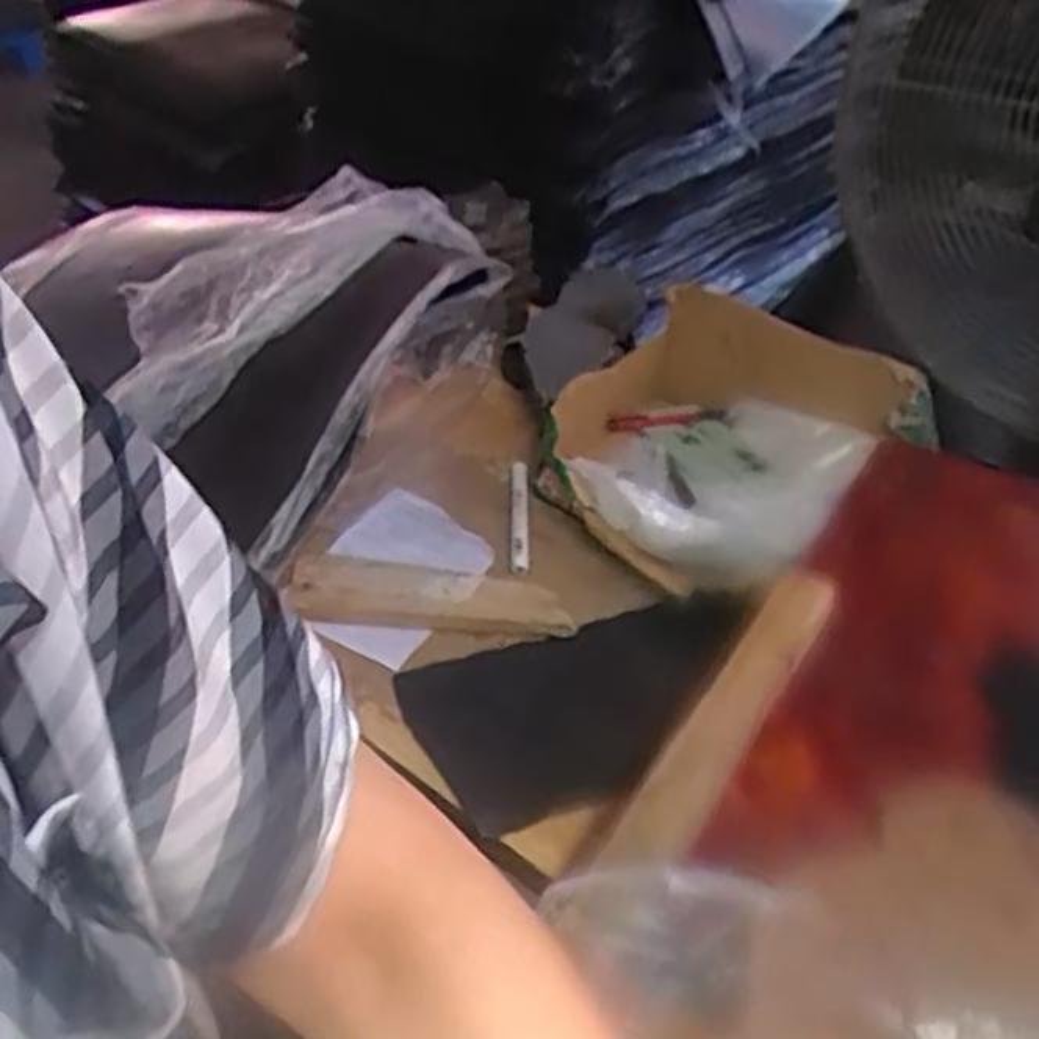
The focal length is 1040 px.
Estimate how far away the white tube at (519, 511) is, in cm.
95.5
